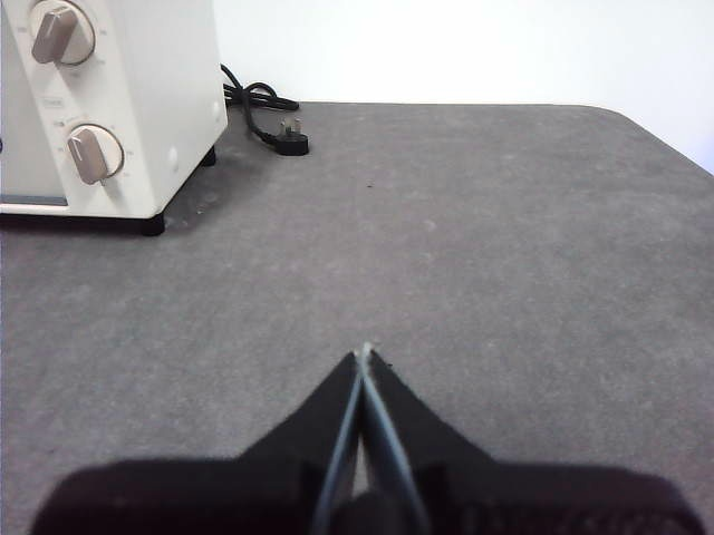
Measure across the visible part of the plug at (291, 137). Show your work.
Physical size ≈ 3.6 cm
Endpoints: (275, 137), (307, 137)
Size in pixels = 307 - 275 = 32 px
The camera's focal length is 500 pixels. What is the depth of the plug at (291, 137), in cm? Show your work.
Distance from the camera = focal length · physical size / size in pixels = 500 · 3.6 / 32 = 56.2 cm
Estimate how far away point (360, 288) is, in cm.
35.2
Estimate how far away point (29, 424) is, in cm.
24.9
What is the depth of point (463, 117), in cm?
68.2
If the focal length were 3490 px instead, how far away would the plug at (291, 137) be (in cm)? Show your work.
Distance from the camera = focal length · physical size / size in pixels = 3490 · 3.6 / 32 = 392.6 cm
